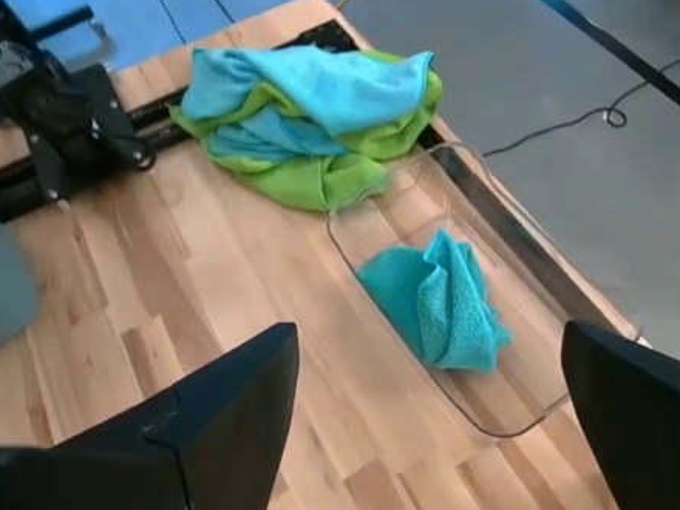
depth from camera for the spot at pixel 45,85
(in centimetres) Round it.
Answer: About 54 centimetres.
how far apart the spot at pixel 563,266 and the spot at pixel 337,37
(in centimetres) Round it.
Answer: About 46 centimetres.
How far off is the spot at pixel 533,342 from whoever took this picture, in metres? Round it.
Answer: About 0.49 metres.
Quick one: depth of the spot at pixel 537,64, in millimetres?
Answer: About 1885 millimetres.
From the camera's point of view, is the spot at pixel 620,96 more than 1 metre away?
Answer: Yes.
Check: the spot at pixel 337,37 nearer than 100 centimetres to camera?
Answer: Yes.
